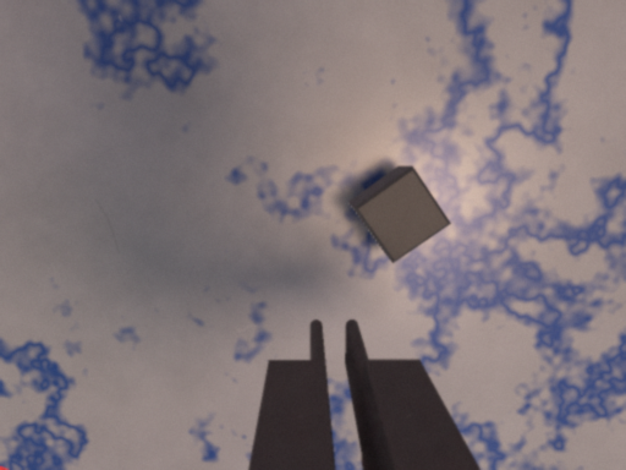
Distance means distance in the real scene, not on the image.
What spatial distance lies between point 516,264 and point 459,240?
0.034m

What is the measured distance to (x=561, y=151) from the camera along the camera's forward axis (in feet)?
0.622

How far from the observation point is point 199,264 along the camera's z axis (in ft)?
0.662

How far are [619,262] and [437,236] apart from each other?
0.098 m

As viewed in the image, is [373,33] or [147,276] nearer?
[373,33]

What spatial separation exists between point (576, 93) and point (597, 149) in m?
0.030

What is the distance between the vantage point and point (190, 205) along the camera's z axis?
0.196 m

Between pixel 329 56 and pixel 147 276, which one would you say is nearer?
pixel 329 56

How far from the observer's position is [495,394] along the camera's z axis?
214mm

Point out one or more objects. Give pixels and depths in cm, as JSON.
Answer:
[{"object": "cube", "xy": [400, 212], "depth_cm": 16.5}]

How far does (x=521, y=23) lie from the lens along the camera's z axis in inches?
7.06

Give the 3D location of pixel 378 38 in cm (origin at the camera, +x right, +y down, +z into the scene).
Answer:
(3.1, -9.4, 18.1)

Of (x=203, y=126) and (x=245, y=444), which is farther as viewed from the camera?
(x=245, y=444)

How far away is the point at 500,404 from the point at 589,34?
0.196m

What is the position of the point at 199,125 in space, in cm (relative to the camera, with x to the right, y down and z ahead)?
(-5.6, -5.5, 18.9)

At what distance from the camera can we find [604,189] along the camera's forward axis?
193 millimetres

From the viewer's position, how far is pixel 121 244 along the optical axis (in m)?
0.200

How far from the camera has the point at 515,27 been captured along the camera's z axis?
0.180 metres
